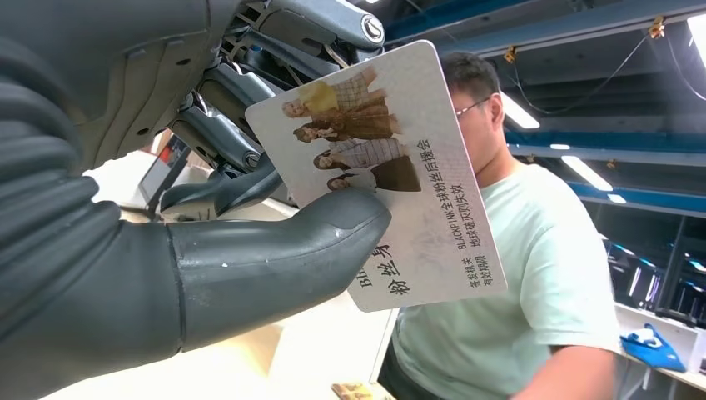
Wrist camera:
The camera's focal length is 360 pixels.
Calculate the distance from the point at (333, 356) to the point at (295, 371). Report lengths in millimeters. Answer in JSON.
=> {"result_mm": 62}
What depth does the camera see the point at (298, 323) at in millimeters? Answer in JSON.
=> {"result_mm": 508}
Which is the more distant of the point at (333, 356) and the point at (491, 181)? Answer in JSON.
=> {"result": "point at (491, 181)"}
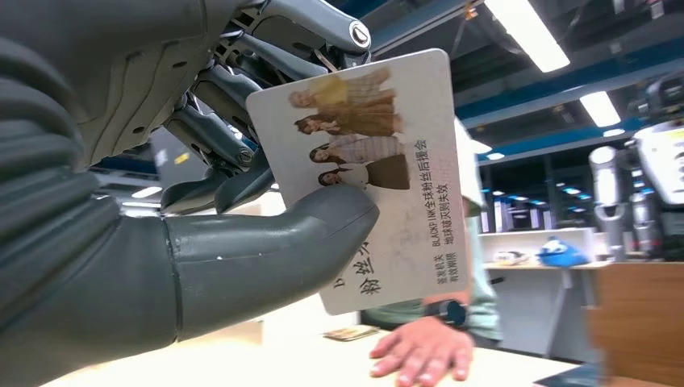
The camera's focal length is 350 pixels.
Calculate the distance from the point at (612, 277) to the point at (662, 268). Report lengths in millimeters. Answer in JSON.
=> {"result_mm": 21}
What depth does the camera see the point at (631, 355) at in millimeters? Answer in JSON.
=> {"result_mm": 173}
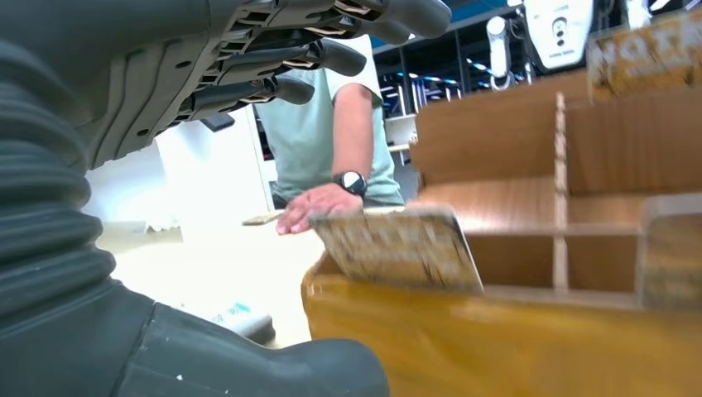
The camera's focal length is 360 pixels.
Calculate the distance from the point at (555, 87) to the point at (646, 117). Report lengths in millimeters. Answer in JSON.
=> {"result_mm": 49}
What depth does the camera see the point at (591, 126) at in millimeters? Answer in JSON.
=> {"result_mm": 177}
